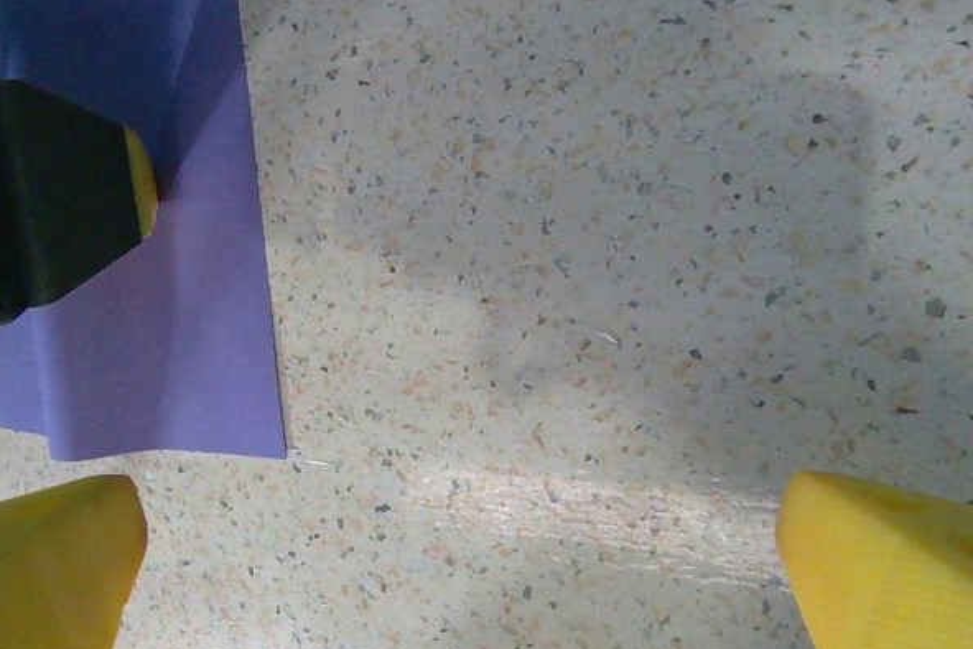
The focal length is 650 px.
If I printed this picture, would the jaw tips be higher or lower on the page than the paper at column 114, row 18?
lower
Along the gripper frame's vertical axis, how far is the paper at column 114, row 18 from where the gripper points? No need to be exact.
50 mm up
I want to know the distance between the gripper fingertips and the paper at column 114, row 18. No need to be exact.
229 mm
